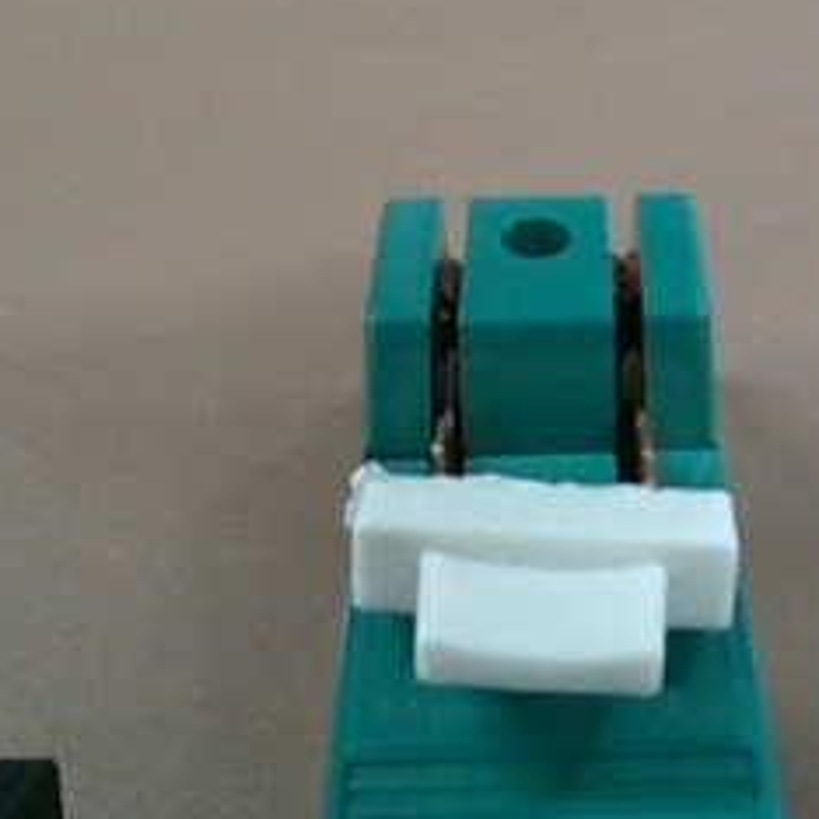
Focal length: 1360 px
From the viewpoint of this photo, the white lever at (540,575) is 12.7 centimeters away.
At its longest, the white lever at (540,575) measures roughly 3.7 centimeters.
